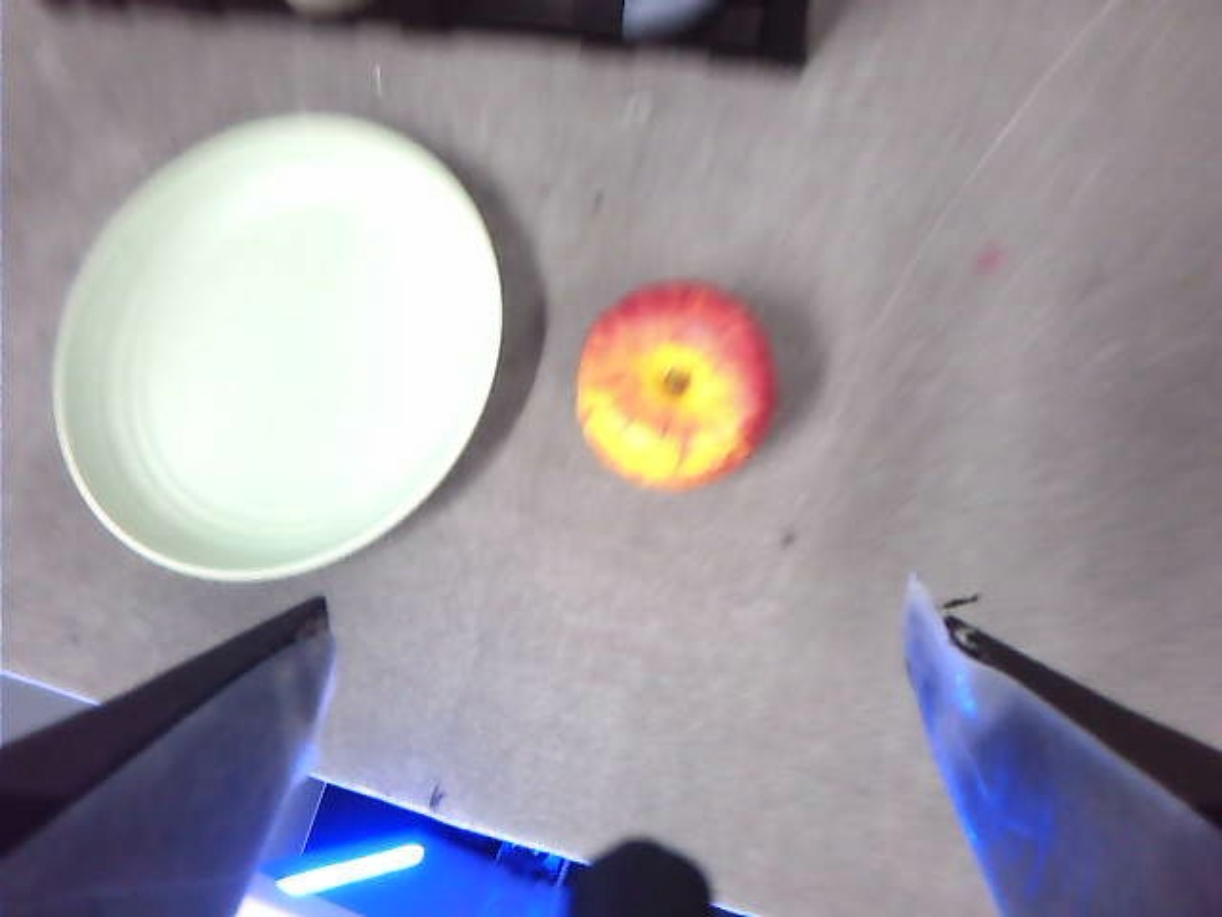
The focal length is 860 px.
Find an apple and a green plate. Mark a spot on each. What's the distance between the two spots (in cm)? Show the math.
Apple: pixel (676, 373), depth ~ 28.3 cm
Green plate: pixel (281, 325), depth ~ 38.4 cm
Offset in the image plane ~ 17.2 cm
Depth offset = 38.4 - 28.3 = 10.1 cm
Distance = sqrt(offset in the image plane**2 + depth offset**2) = sqrt(17.2**2 + 10.1**2) = 19.9 cm
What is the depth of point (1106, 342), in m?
0.315
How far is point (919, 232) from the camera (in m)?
0.337
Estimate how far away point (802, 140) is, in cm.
35.6
